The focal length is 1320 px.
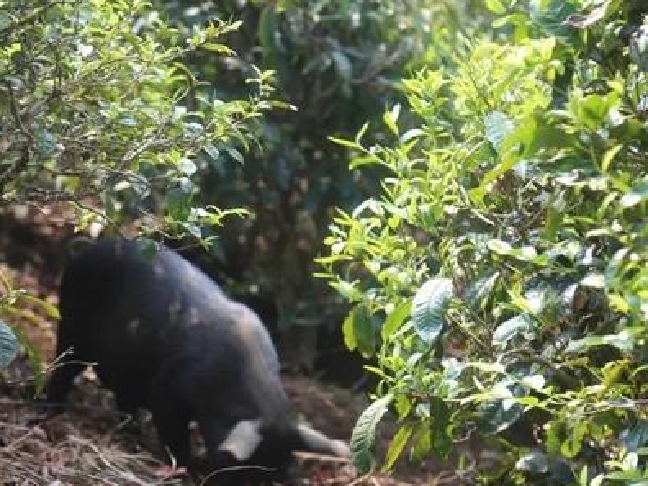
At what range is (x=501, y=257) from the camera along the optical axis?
3.65 meters

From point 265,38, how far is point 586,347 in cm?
331

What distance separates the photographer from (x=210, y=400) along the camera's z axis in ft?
19.9

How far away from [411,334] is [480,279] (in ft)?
0.95

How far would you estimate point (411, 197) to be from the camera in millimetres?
3775

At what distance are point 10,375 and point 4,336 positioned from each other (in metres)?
2.53

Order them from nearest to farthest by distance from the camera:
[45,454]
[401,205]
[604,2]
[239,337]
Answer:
[604,2], [401,205], [45,454], [239,337]

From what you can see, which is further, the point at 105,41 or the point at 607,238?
the point at 105,41

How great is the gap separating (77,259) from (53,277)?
56.9 inches

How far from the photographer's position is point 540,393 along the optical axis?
357 centimetres

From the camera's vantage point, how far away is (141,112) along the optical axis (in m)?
4.04

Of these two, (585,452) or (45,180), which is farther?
(45,180)

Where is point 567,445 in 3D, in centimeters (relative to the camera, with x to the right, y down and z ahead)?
(64, 53, 349)

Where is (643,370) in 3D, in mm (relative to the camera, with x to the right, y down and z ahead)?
(796, 318, 3309)

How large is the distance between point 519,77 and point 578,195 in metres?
0.55

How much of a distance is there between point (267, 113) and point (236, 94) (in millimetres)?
384

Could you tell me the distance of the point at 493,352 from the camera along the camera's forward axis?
12.6 feet

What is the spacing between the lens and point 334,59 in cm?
668

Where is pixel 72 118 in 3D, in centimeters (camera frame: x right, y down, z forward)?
(-77, -38, 405)

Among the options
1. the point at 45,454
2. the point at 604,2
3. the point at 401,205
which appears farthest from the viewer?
the point at 45,454

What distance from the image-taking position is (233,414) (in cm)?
600

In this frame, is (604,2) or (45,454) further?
(45,454)

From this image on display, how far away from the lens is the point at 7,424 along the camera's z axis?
539 centimetres
